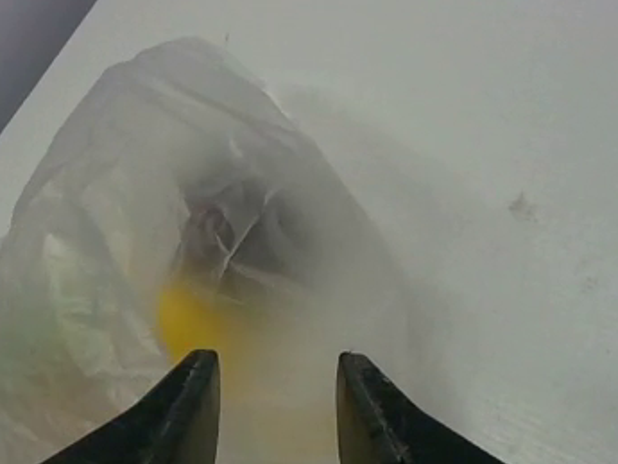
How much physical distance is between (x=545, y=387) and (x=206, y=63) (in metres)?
0.35

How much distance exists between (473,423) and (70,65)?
0.49 meters

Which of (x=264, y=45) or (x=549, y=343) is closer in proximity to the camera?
(x=549, y=343)

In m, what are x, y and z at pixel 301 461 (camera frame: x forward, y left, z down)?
(0.367, 0.004, 0.121)

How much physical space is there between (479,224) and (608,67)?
0.397ft

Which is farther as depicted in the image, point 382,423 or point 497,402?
point 497,402

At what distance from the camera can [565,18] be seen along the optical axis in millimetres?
449

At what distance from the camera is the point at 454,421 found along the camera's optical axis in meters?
0.35

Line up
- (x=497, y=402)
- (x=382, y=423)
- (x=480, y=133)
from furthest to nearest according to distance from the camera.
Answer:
(x=480, y=133)
(x=497, y=402)
(x=382, y=423)

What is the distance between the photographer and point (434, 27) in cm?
48.8

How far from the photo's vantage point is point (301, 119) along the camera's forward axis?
0.49 metres

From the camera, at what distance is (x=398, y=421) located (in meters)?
0.10

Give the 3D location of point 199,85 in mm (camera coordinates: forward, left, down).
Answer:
(550, 85, -113)

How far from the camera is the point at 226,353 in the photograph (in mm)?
417

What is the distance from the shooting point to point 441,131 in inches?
17.48

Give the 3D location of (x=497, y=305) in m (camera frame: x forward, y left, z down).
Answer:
(0.373, -0.098, 0.039)

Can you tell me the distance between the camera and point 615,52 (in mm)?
422

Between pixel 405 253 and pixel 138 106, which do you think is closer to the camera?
pixel 405 253

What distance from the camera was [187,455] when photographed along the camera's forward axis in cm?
9.2

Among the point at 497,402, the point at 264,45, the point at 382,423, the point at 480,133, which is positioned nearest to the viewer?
the point at 382,423

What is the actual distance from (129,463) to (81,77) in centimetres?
60.1

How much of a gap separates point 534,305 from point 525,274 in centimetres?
1.8

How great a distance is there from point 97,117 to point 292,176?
18.9cm
